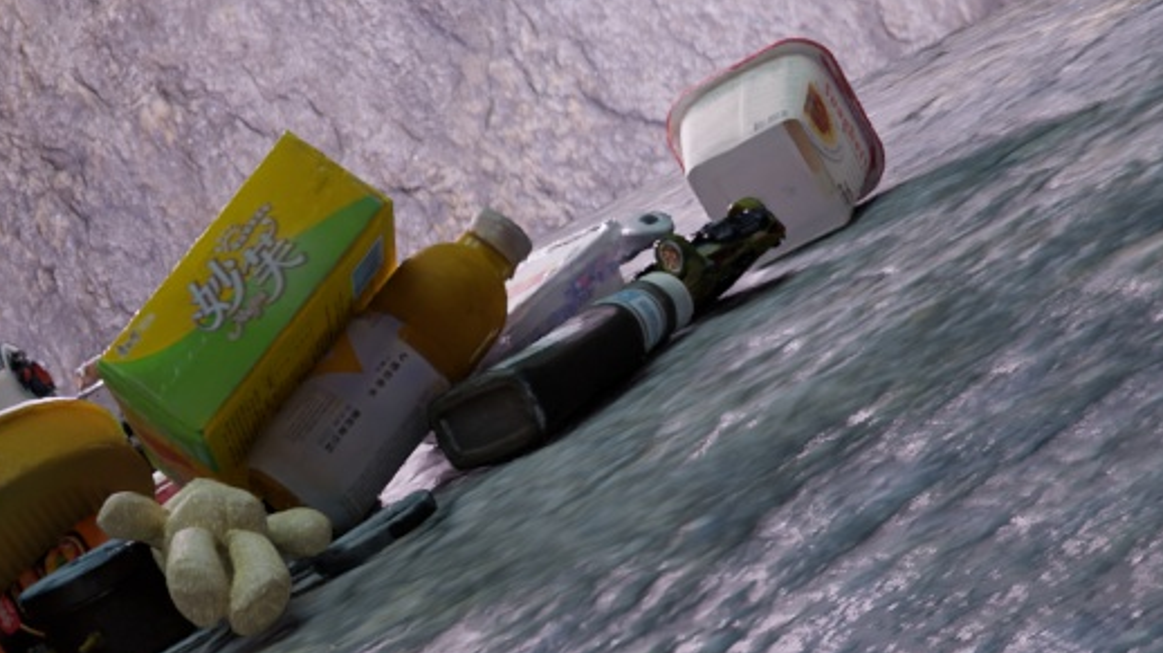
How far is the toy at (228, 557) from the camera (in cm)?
90.7
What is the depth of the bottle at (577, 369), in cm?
106.4
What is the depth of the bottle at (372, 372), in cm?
105.9
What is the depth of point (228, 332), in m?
1.058
